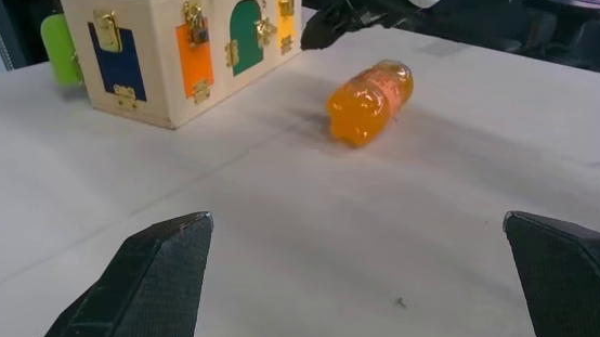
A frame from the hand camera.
Input: How far is the bottle from me, looking through this camera? Roughly is fine. Reply in plain English.
Output: The camera is 36cm from the bottle.
Input: How wide does the bottle measure? Roughly is fine. Reply in plain English.
Output: Probably around 5cm.
